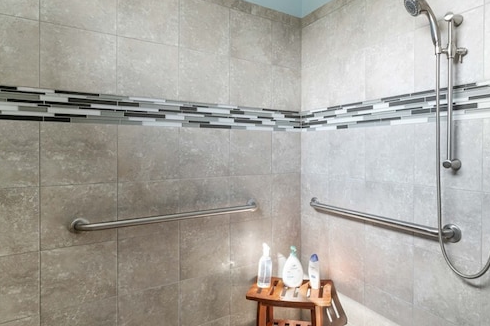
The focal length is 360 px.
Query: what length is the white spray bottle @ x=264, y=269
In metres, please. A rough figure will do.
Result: Around 0.2 meters
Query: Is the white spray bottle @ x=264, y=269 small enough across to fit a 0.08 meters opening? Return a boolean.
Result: True
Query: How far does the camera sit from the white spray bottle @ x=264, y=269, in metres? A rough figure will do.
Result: Around 1.8 meters
